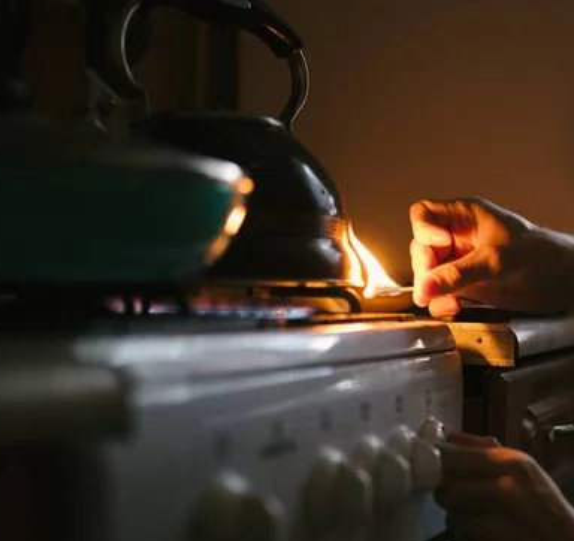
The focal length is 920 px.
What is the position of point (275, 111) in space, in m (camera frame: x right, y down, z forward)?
(-0.02, -0.26, 1.49)

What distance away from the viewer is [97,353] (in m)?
0.34

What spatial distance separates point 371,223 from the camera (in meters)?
1.43

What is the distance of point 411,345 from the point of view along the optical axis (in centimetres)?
64

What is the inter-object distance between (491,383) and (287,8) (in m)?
0.87

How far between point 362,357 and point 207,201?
173 millimetres

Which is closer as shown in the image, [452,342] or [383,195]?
[452,342]

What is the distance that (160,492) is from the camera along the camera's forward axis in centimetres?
36

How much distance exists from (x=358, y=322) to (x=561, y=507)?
0.63ft

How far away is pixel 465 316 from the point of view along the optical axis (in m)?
0.92

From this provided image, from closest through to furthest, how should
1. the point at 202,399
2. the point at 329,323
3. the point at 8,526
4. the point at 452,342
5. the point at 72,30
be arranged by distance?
the point at 8,526, the point at 202,399, the point at 329,323, the point at 452,342, the point at 72,30

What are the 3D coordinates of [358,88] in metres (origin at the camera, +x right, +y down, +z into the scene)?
(0.11, -0.28, 1.45)

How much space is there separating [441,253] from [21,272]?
24.0 inches

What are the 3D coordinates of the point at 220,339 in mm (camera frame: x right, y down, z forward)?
(-30, 32, 417)

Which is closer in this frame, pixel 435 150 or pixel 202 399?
pixel 202 399

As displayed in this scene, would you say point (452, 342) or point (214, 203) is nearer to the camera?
point (214, 203)

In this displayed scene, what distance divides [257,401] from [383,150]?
3.40ft

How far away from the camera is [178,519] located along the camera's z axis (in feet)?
1.22

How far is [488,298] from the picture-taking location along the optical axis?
0.90m

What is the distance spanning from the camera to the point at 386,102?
1.43m

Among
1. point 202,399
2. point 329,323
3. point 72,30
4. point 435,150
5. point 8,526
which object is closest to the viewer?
point 8,526

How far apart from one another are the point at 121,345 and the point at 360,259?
1.92 feet

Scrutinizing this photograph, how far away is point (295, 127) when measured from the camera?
4.87 ft
